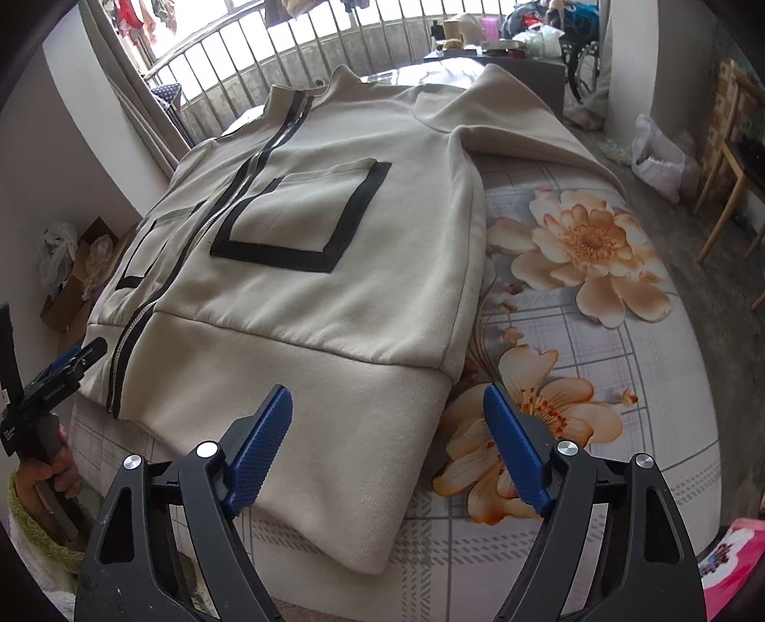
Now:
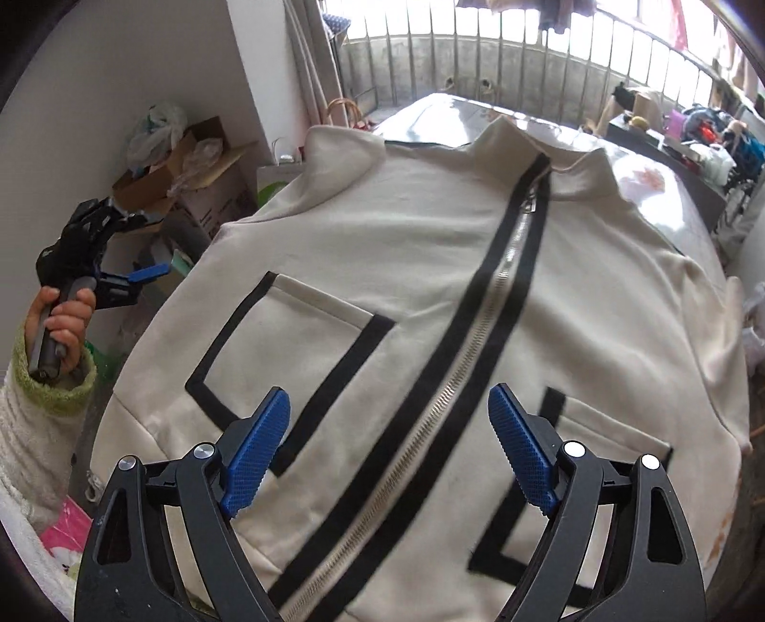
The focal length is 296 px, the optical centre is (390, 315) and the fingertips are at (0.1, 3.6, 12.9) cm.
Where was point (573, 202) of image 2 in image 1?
[324, 105]
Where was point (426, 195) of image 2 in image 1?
[236, 150]
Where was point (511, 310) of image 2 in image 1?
[260, 164]
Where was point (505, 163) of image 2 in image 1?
[279, 109]
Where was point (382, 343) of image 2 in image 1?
[197, 210]
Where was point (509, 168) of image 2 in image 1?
[282, 110]
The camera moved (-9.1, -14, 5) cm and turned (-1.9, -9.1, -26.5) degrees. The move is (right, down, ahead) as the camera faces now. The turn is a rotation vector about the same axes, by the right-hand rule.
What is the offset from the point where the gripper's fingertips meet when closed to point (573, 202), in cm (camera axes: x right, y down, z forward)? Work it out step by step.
Same point in image 1: (324, 105)
Lens distortion: too large to triangulate
Estimated depth ≈ 24.0 cm
Right of the camera ≈ 18.5 cm
Down from the camera ≈ -11.4 cm
Offset = (right, down, depth) - fingertips = (18.5, -11.4, 24.0) - (0.1, 3.6, 12.9) = (18.4, -15.0, 11.1) cm
Is that point where the fingertips would close? no
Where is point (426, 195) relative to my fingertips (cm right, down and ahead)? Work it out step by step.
Same point in image 1: (236, 150)
Lens distortion: too large to triangulate
Estimated depth ≈ 26.6 cm
Right of the camera ≈ 3.5 cm
Down from the camera ≈ -11.5 cm
Offset = (right, down, depth) - fingertips = (3.5, -11.5, 26.6) - (0.1, 3.6, 12.9) = (3.4, -15.1, 13.7) cm
Is that point where the fingertips would close? no
